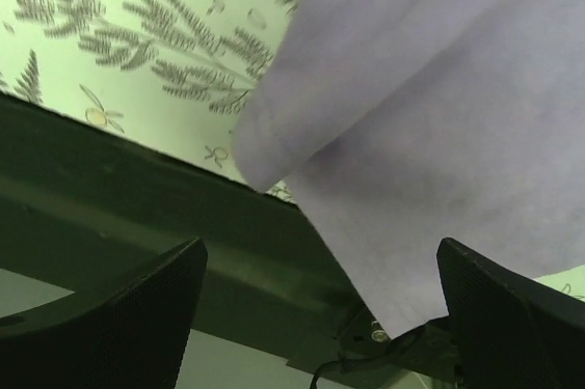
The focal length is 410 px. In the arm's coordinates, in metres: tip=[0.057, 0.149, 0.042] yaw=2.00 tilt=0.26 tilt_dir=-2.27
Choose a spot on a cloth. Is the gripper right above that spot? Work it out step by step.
Cloth: at (456, 89)
Where the gripper would land: (330, 194)
Offset right in the image ≈ 0.043 m
Offset up in the image ≈ 0.049 m
Image right, in the arm's axes = (cos(yaw), sin(yaw)) = (cos(2.00), sin(2.00)) = (-0.416, 0.909)
Image up, in the arm's axes = (-sin(yaw), cos(yaw)) = (-0.909, -0.416)
Move = offset right * image right + offset up * image up = 0.043 * (-0.416, 0.909) + 0.049 * (-0.909, -0.416) = (-0.062, 0.019) m
New position = tip + move = (0.057, 0.149) + (-0.062, 0.019) = (-0.005, 0.168) m
Distance to move = sqrt((-0.062)^2 + 0.019^2) = 0.065 m
Lined up (within 0.02 m)? 0.065 >= 0.02, so no
